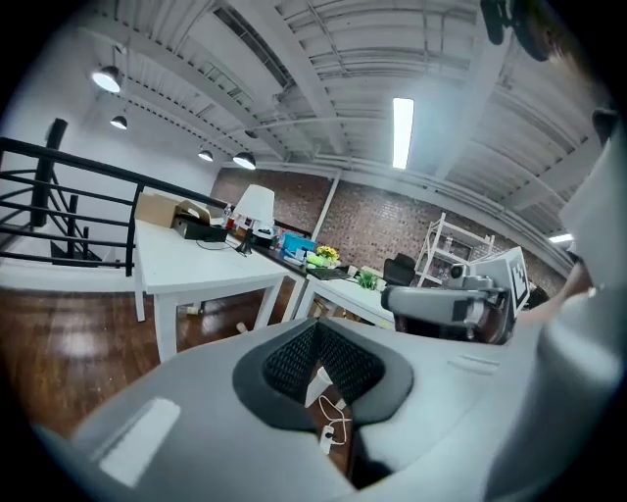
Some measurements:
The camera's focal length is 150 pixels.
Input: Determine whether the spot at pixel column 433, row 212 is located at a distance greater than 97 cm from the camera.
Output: Yep
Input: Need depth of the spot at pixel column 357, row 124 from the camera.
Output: About 205.8 cm
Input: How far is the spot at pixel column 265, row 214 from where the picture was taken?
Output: About 74.7 cm
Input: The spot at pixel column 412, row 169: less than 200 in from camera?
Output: Yep
